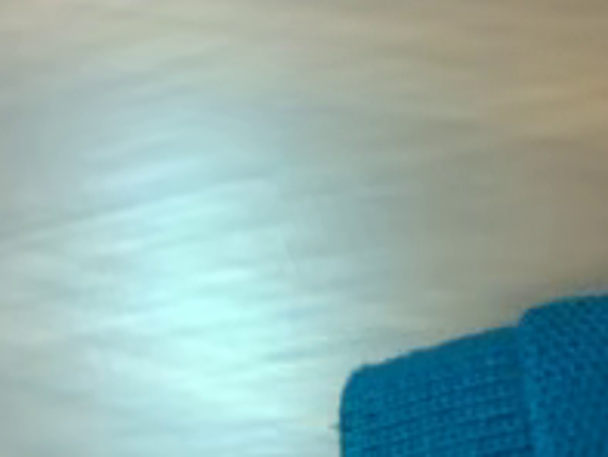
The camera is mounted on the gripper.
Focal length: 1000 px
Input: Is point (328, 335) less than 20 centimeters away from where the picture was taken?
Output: Yes
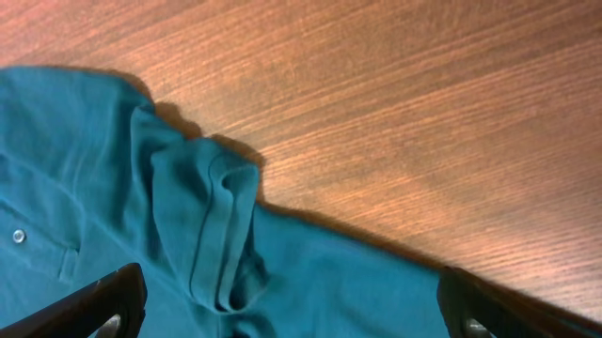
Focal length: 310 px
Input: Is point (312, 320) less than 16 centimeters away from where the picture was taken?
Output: No
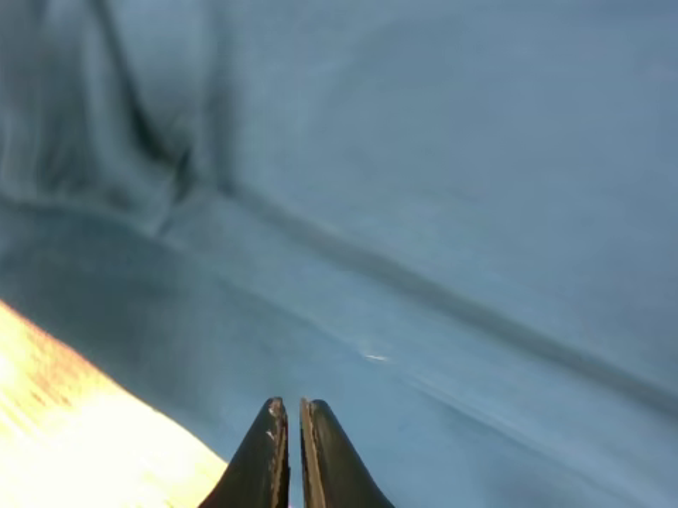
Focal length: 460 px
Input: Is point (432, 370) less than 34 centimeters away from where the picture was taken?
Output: Yes
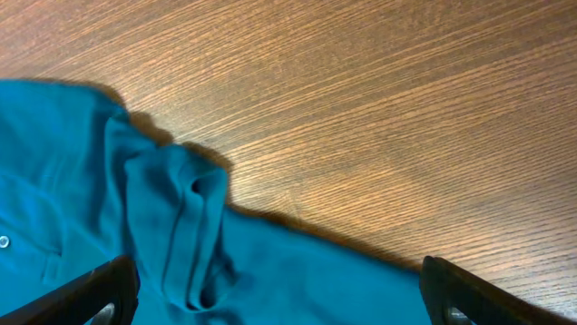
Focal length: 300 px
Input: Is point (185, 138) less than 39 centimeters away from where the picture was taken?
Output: Yes
